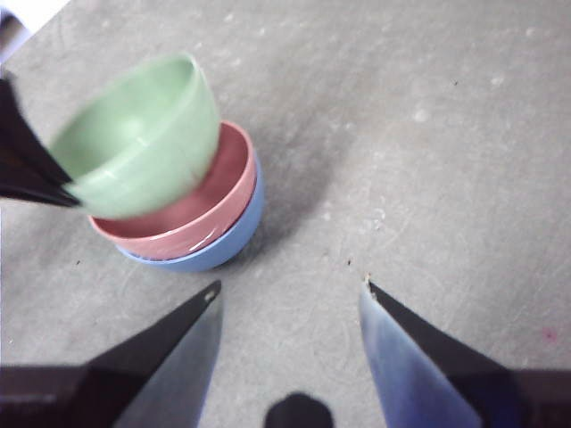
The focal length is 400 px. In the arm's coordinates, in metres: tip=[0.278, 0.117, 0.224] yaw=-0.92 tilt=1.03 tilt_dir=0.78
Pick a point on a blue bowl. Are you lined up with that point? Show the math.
Blue bowl: pixel (236, 235)
Going straight down, the gripper lands at: (350, 415)
Offset right in the image: about -0.076 m
Offset up in the image: about 0.122 m
Image right, in the arm's axes = (cos(yaw), sin(yaw)) = (cos(-0.92), sin(-0.92)) = (0.606, -0.796)
Image up, in the arm's axes = (-sin(yaw), cos(yaw)) = (0.796, 0.606)
Move = offset right * image right + offset up * image up = -0.076 * (0.606, -0.796) + 0.122 * (0.796, 0.606) = (0.051, 0.134) m
New position = tip + move = (0.278, 0.117) + (0.051, 0.134) = (0.329, 0.251) m
Distance to move = sqrt(0.051^2 + 0.134^2) = 0.143 m
Lined up (within 0.02 m)? 0.143 >= 0.02, so no
